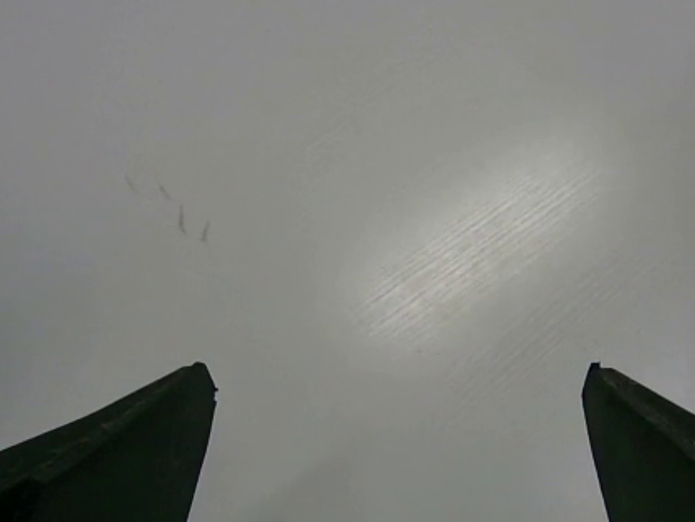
### From this vantage point, how far off is the spot at x=407, y=100?
(1) 461 mm (2) 696 mm
(1) 461 mm

### Order the spot at x=623, y=95 and the spot at x=662, y=459 by distance to the camera: which is closest?
(1) the spot at x=623, y=95 (2) the spot at x=662, y=459
(2) the spot at x=662, y=459

### What distance separates the spot at x=214, y=128 from the camera?
(1) 220 mm (2) 451 mm
(2) 451 mm

### Estimate the camera's range to the spot at x=320, y=270.
(1) 437 mm (2) 260 mm
(1) 437 mm

